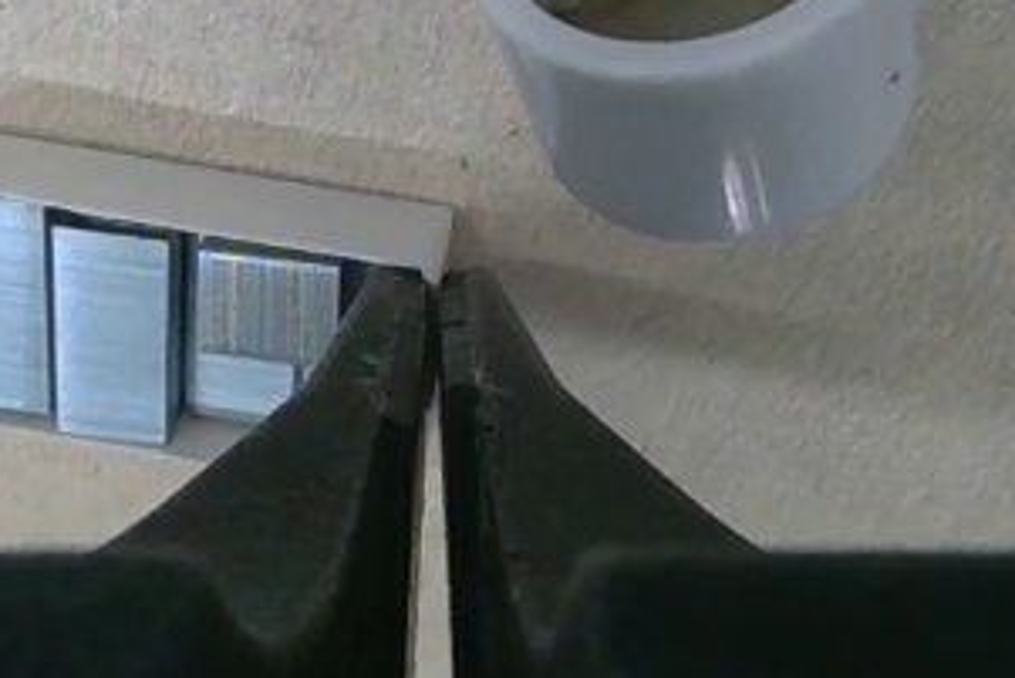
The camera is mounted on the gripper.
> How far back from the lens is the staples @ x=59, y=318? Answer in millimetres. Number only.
154
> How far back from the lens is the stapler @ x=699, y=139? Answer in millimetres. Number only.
70
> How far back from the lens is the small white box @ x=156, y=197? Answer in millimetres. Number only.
153
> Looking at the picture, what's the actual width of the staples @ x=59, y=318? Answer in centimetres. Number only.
1.4
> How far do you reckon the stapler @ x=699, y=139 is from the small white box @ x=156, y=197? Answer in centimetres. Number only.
9.3
